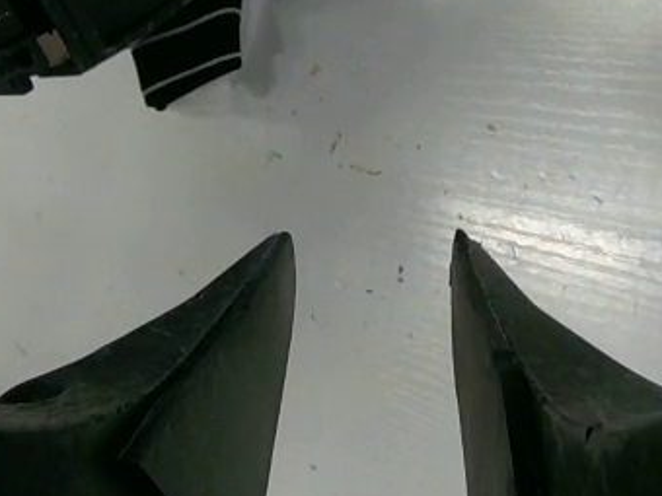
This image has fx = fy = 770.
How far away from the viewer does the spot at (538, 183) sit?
The spot at (538, 183) sits about 9.0 in away.

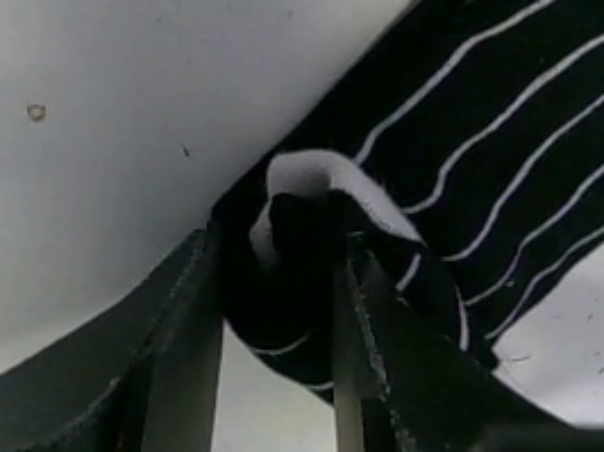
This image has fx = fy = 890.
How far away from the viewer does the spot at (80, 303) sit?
The spot at (80, 303) sits about 6.0 in away.

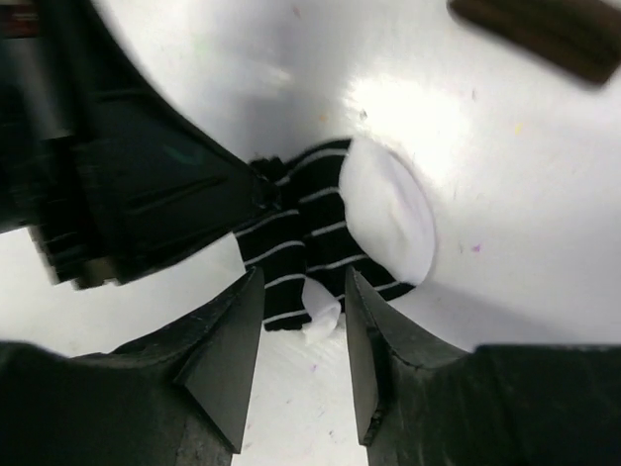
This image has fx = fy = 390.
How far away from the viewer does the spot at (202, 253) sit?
The spot at (202, 253) sits about 9.5 in away.

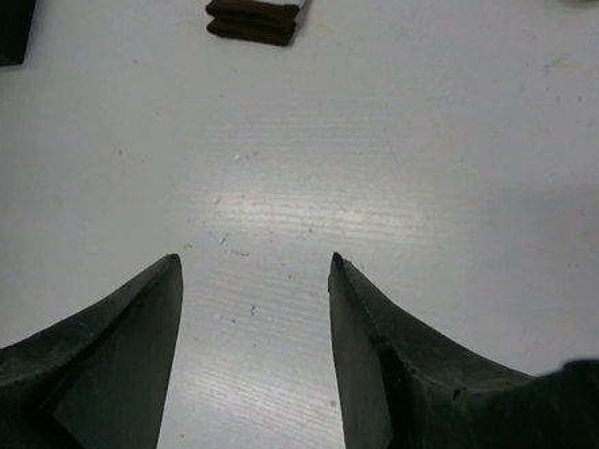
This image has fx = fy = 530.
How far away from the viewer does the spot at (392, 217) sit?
The spot at (392, 217) sits about 12.3 in away.

